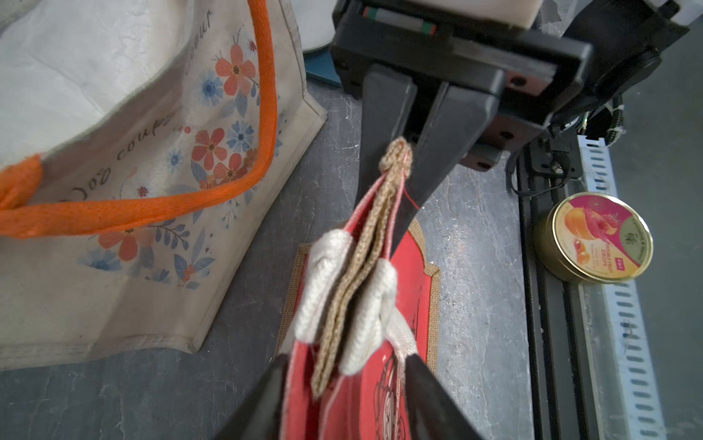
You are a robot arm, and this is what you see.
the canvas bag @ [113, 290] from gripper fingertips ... 20.0 centimetres
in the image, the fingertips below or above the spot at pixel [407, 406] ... above
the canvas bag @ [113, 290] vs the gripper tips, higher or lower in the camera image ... higher
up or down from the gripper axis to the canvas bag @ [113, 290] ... down
